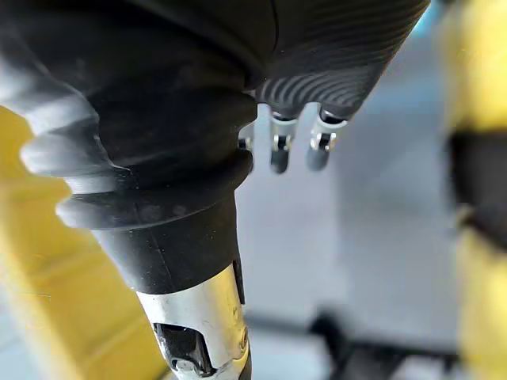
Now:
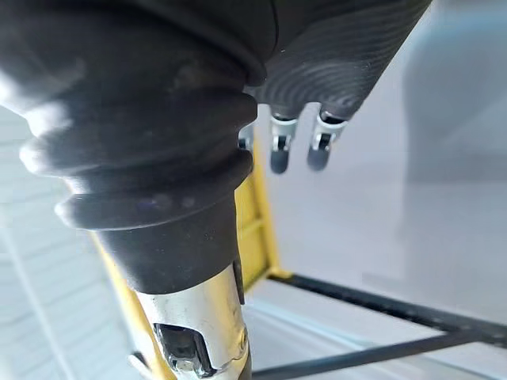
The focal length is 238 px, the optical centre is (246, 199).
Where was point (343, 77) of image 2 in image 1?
on the gripper
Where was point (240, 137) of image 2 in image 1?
on the gripper
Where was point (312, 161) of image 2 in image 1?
on the gripper
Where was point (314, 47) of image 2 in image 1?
on the gripper
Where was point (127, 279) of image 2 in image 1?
on the gripper
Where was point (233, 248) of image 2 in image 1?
on the gripper
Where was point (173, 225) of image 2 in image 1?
on the gripper
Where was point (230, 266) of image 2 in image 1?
on the gripper
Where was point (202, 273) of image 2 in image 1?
on the gripper
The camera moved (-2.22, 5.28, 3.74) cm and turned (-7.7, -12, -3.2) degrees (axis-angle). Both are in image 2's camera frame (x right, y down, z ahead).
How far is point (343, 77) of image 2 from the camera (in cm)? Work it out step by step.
Match in image 1: it moves with the camera, so can't triangulate
Estimated depth: about 8.3 cm
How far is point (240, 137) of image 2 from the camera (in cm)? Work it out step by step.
Match in image 1: it moves with the camera, so can't triangulate
Estimated depth: about 15.0 cm
